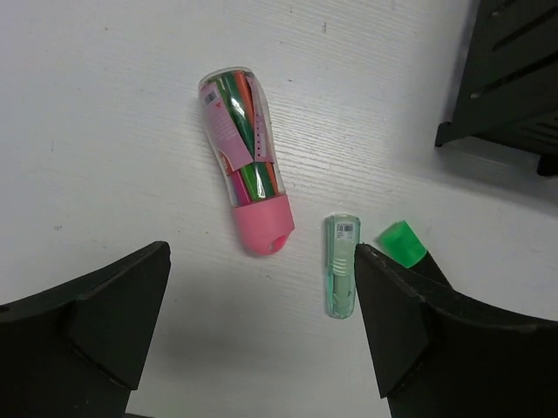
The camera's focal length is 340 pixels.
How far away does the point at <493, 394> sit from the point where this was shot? approx. 0.059 metres
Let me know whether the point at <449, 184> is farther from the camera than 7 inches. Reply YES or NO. YES
